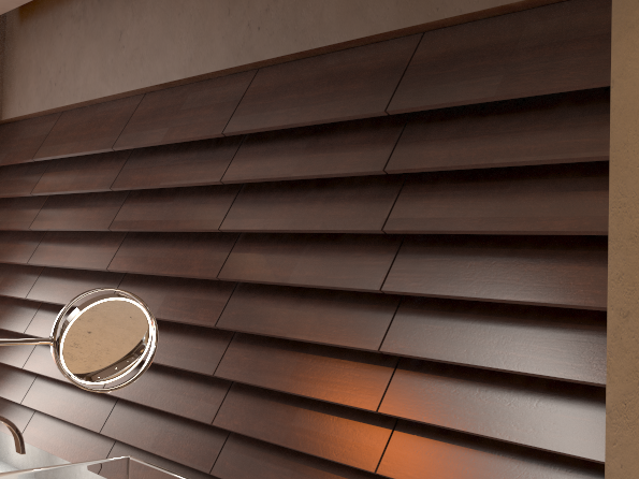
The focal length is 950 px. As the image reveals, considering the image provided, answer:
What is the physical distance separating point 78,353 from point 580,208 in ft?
4.39

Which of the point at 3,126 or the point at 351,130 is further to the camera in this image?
the point at 3,126

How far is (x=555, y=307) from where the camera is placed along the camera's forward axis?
2.57m

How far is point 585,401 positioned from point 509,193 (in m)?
0.61

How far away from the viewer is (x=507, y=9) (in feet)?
9.08

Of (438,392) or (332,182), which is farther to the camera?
(332,182)

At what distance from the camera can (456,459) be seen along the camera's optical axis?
2.79 metres

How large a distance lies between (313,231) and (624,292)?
4.68 ft

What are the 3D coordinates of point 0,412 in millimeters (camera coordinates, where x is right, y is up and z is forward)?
(-1821, -992, 5709)

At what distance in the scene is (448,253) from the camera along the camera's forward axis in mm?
2868

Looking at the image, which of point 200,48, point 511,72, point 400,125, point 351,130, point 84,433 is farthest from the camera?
point 84,433

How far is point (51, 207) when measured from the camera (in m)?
5.30

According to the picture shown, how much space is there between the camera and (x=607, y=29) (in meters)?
2.44

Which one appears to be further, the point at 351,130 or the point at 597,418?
the point at 351,130

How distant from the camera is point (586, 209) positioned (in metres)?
2.41

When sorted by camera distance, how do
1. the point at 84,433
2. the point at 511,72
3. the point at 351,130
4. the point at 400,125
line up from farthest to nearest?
the point at 84,433
the point at 351,130
the point at 400,125
the point at 511,72

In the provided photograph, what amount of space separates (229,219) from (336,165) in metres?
0.70

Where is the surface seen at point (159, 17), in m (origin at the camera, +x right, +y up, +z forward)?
(-0.73, 1.02, 4.42)

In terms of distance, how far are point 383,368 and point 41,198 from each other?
120 inches

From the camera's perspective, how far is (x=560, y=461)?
2529 mm

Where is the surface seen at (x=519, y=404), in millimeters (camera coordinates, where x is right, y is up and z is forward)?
(551, -455, 2609)

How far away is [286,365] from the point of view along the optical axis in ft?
11.4

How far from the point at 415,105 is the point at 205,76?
1.50 metres
